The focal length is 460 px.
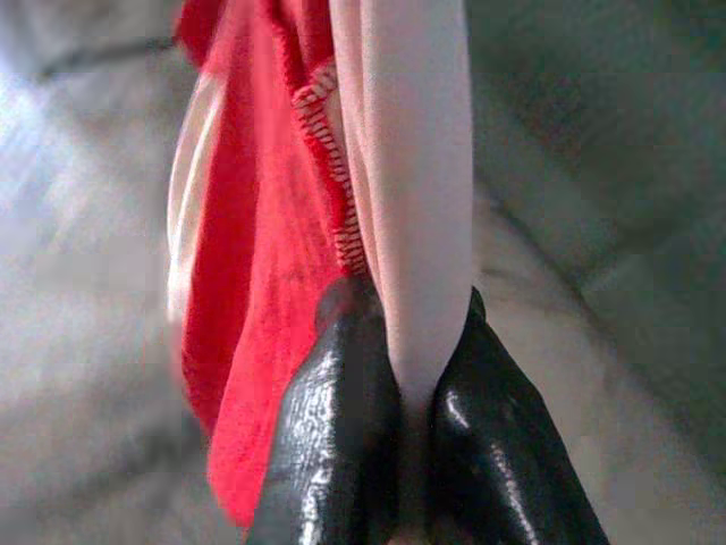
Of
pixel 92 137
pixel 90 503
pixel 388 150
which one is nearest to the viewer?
pixel 388 150

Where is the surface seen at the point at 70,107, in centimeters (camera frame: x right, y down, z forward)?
(-51.6, -29.2, 77.5)

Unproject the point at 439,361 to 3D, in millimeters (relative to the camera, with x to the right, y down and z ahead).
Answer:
(9, 11, 60)

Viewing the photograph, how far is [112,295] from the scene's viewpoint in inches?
25.28

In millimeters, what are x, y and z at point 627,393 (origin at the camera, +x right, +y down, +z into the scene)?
(460, 208, 807)

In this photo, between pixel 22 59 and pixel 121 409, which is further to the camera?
pixel 22 59

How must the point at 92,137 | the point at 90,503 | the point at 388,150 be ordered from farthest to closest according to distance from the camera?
1. the point at 92,137
2. the point at 90,503
3. the point at 388,150

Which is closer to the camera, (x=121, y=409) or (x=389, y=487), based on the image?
(x=389, y=487)

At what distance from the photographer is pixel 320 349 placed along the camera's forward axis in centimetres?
6.1

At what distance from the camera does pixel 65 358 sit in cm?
59.6

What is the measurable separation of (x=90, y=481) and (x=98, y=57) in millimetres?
729

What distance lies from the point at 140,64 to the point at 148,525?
774mm

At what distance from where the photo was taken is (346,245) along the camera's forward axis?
0.083m

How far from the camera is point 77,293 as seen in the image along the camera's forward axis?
0.633m

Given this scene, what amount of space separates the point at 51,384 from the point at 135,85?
1.780ft

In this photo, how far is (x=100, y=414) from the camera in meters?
0.577

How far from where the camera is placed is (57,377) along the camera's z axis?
58.4 centimetres

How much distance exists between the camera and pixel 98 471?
0.552 meters

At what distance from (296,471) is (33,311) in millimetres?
716

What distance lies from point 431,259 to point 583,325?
86.9 cm

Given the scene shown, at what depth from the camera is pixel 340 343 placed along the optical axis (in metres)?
0.060

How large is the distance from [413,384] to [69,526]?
0.644 metres

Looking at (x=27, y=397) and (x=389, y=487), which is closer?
(x=389, y=487)
